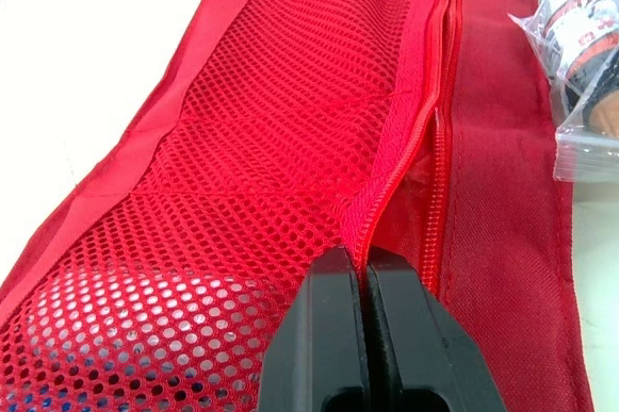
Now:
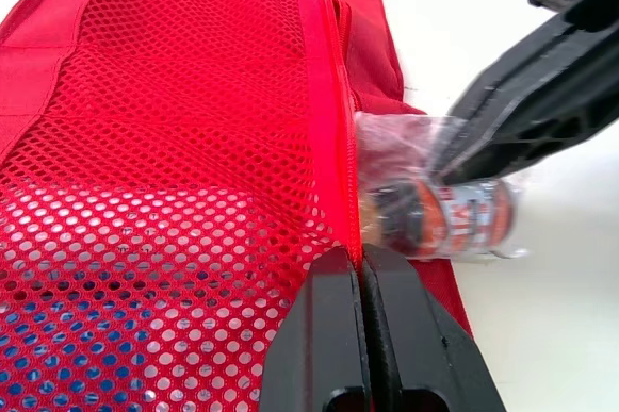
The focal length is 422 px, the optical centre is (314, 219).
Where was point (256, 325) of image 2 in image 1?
hidden
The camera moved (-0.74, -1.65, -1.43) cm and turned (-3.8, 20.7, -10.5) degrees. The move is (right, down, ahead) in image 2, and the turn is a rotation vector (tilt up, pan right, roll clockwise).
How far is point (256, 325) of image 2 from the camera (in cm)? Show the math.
Same point in image 1: hidden, so can't triangulate
Depth ≈ 11.3 cm
